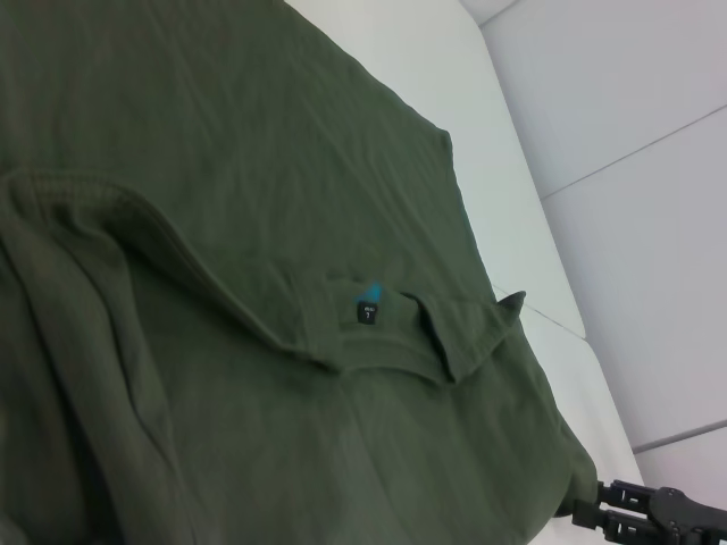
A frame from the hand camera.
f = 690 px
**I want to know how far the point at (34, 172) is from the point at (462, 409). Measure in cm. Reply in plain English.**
approx 33.8 cm

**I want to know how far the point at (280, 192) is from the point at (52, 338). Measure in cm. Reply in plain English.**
approx 20.0 cm

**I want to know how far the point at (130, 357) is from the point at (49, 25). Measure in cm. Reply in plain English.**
approx 16.5 cm

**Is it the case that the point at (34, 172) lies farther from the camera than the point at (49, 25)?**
No

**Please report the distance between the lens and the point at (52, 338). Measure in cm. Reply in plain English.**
24.8 cm, roughly.

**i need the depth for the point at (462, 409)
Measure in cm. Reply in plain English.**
About 50.0 cm from the camera.

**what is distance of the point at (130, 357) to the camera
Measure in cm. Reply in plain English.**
About 26.8 cm.

